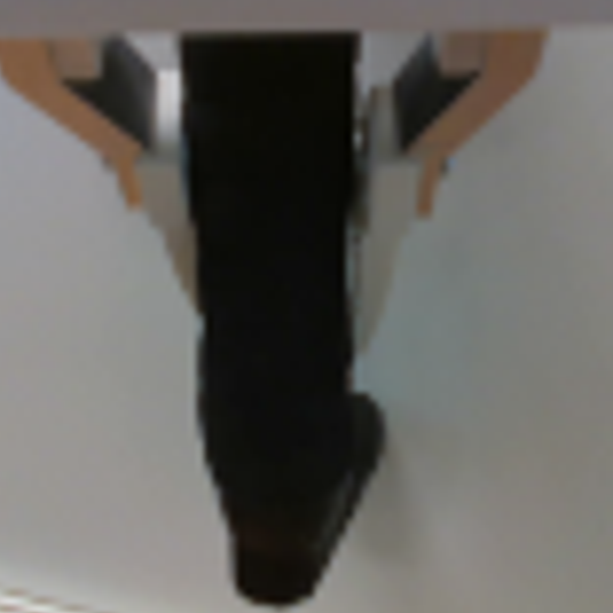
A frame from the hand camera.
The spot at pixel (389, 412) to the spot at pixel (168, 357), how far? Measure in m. 0.069 m
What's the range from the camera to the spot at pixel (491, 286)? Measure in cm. 23.8 cm
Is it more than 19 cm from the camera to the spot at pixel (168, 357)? yes
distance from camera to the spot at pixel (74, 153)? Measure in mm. 234 mm
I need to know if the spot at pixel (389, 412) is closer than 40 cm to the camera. yes
